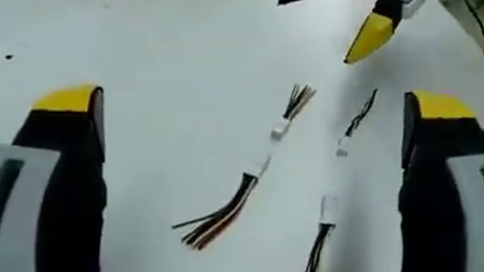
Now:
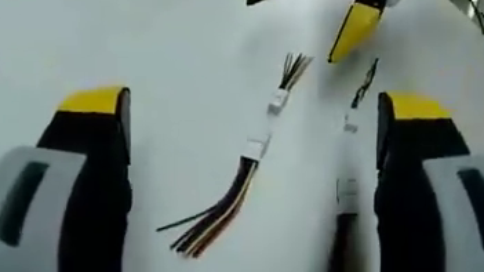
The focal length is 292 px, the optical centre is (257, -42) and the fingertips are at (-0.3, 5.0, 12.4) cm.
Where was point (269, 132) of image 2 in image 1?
[269, 154]
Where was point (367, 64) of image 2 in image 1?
[366, 93]
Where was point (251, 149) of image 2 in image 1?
[252, 168]
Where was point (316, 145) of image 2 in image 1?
[311, 165]
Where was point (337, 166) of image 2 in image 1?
[327, 184]
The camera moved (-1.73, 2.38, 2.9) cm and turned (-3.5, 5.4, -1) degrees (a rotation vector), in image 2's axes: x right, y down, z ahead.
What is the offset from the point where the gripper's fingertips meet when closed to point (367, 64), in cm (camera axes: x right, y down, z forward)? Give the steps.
In image 1: (366, 93)
Lens distortion: too large to triangulate
Estimated depth ≈ 24.3 cm
Right of the camera ≈ 10.1 cm
Down from the camera ≈ 9.7 cm
From the fingertips = (right, down, depth) − fingertips = (10.1, 9.7, 24.3) − (-0.3, 5.0, 12.4) = (10.4, 4.7, 11.9) cm
Would the fingertips close on that exact spot? no
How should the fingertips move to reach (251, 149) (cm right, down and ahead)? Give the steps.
In image 1: (252, 168)
Lens distortion: large, but it has little effect on this depth
With the camera's turn undone = (252, 168) rotated by (3.5, -5.4, 1) degrees = (222, 143)
Disparity in x = 222 − 251 = -29 px
Pixels from centre = 222 − 257 = -35 px
Depth = (focal length × move right − pixels from centre × move ahead) ÷ disparity = (292 × (-1.73) − (-35) × 2.9) ÷ (-29) = (-505.16 − (-101.5)) ÷ (-29) = -403.66 ÷ (-29) = 13.9 cm
Right of the camera ≈ -0.3 cm
Down from the camera ≈ 10.8 cm
From the fingertips = (right, down, depth) − fingertips = (-0.3, 10.8, 13.9) − (-0.3, 5.0, 12.4) = (0.0, 5.8, 1.5) cm
Would the fingertips close on that exact spot? no
